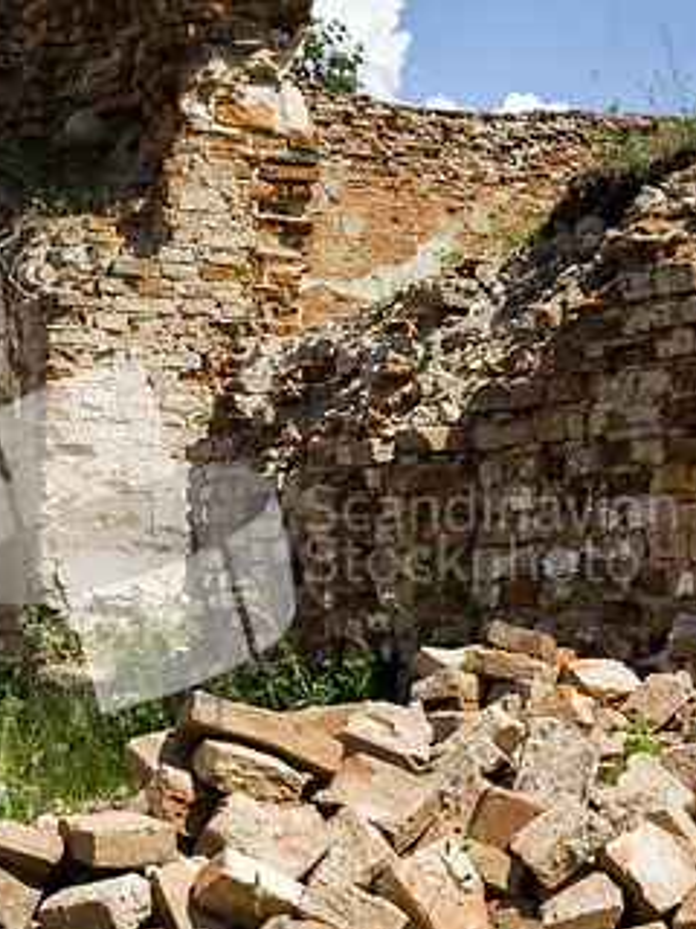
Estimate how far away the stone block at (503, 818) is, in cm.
279.7
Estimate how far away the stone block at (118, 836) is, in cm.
266.8
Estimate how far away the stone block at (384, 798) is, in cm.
285.4
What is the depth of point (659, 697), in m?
3.385
